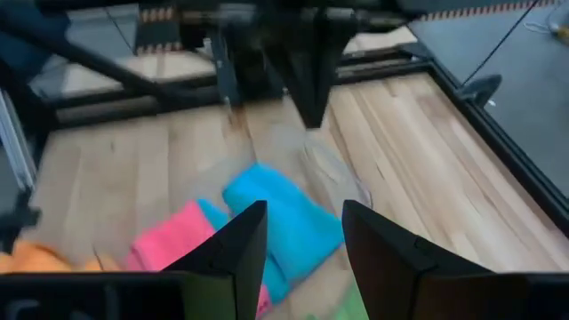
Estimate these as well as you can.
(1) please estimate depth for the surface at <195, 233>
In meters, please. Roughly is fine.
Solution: 0.32 meters
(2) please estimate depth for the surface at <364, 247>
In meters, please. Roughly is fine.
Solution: 0.09 meters
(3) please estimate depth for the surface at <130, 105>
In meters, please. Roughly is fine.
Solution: 0.51 meters
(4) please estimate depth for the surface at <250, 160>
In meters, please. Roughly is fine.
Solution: 0.46 meters
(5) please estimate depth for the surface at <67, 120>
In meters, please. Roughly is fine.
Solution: 0.49 meters
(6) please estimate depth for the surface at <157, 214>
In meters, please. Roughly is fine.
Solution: 0.40 meters
